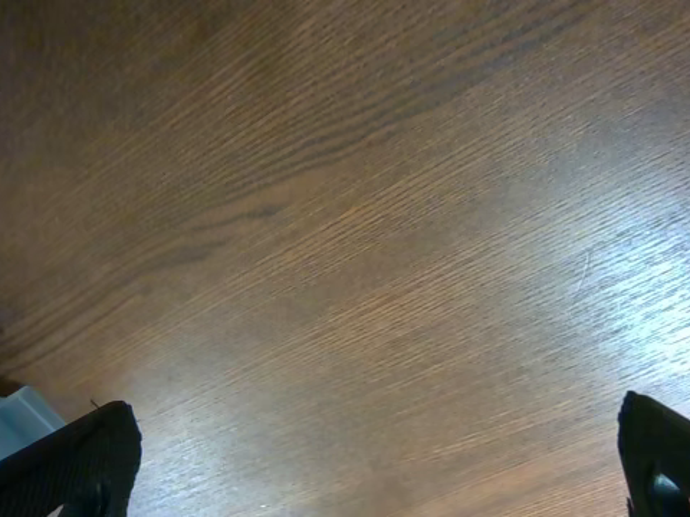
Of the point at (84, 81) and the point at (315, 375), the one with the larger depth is the point at (315, 375).
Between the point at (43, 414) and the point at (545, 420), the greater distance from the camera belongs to the point at (43, 414).
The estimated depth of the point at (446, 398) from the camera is 28.0 cm.
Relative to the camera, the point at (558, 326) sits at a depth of 25.2 cm.
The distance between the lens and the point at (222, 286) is 27.3 cm.
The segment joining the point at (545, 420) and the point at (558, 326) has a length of 6.4 cm.
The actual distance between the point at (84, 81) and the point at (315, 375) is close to 20.5 cm.
